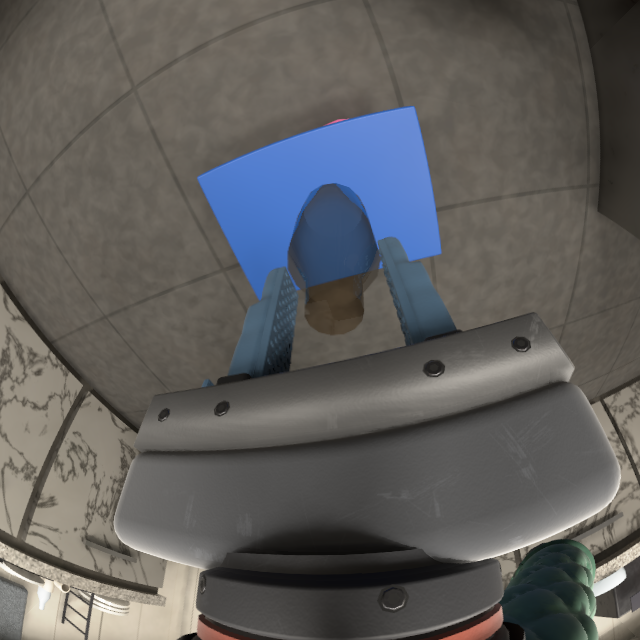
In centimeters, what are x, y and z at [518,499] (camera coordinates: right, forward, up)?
(3.0, 3.2, -2.7)

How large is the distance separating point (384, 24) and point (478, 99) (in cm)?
24.1

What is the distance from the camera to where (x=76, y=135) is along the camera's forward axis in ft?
1.462

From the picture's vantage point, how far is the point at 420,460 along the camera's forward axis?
4.4 cm

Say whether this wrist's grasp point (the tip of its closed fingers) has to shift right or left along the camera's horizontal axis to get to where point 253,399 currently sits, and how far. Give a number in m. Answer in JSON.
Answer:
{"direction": "left", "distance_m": 0.024}

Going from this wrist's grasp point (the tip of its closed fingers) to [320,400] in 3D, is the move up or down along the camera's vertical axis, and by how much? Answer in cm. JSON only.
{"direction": "down", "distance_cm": 4.3}

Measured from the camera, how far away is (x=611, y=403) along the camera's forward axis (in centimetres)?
101.3

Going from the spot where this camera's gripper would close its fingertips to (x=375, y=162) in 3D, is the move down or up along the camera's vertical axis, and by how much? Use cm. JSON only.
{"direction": "up", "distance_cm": 22.7}

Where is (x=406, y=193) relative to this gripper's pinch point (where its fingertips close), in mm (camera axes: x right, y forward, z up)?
(138, 304, 187)

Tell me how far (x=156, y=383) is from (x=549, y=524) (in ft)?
3.996

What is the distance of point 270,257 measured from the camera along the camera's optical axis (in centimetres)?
53.9

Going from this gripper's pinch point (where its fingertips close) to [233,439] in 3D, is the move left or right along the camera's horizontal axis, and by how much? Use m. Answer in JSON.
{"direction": "left", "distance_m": 0.027}

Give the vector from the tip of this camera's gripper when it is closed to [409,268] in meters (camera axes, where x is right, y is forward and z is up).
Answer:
(0.027, -0.040, -0.006)

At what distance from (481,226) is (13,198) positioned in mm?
1364

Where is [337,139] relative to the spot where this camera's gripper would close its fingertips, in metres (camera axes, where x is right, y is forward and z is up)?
(0.019, 0.251, 0.255)

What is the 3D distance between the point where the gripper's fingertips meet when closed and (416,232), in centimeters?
40.8

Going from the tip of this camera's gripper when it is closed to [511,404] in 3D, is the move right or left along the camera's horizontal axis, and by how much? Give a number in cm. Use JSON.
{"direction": "right", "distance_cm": 2.7}

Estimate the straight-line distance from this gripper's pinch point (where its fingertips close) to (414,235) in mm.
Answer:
409

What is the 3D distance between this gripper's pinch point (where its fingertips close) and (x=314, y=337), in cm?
69.6

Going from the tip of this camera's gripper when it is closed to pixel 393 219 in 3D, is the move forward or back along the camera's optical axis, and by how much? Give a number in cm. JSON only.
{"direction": "forward", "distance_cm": 33.5}
